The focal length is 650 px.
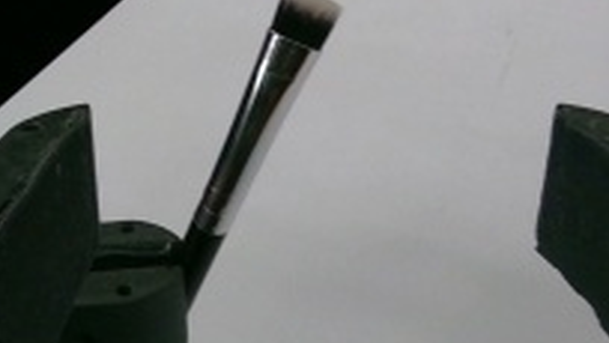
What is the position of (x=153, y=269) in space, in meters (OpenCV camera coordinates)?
(-0.030, 0.019, 0.128)

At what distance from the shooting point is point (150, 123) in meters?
0.41

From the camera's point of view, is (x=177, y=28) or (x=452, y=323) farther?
(x=177, y=28)

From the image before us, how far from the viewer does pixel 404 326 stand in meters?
0.25

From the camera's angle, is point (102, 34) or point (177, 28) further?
point (102, 34)

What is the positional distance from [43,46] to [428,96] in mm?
1203

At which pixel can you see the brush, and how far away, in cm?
(264,117), 11.2 cm

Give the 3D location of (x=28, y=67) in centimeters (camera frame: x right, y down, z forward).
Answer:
(-58.6, -22.0, 132.3)

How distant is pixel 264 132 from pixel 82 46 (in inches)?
18.09

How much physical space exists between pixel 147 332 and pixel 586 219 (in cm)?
7.9

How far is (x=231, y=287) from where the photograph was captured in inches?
11.53

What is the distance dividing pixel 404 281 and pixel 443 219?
0.03m

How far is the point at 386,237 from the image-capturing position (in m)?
0.28

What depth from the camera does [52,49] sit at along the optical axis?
135.7 cm

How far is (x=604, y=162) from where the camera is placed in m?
0.09

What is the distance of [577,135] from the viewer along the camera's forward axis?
0.299 feet

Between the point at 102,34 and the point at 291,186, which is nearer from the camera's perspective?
the point at 291,186

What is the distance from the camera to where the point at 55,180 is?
0.266 feet
